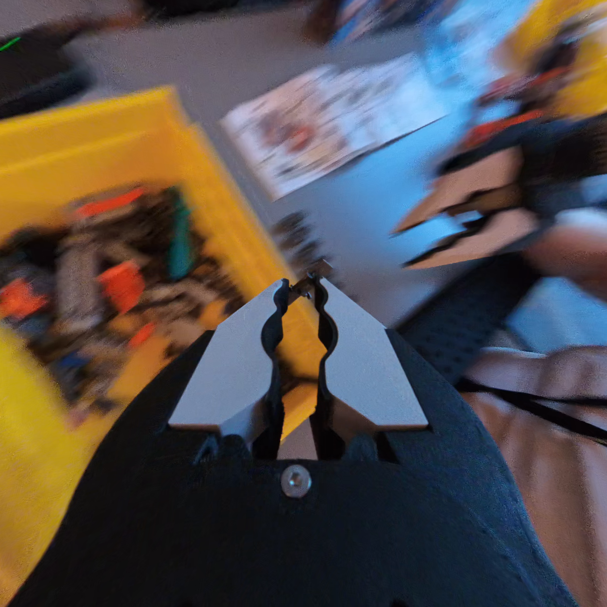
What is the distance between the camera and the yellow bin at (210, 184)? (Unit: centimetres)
21.6 cm.

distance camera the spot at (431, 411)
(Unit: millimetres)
67 mm.

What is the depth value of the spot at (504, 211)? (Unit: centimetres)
20.7 cm.

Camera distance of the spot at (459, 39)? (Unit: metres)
0.504 m.

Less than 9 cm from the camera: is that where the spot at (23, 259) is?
No.

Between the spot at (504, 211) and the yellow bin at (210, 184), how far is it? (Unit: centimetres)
24.4 cm.

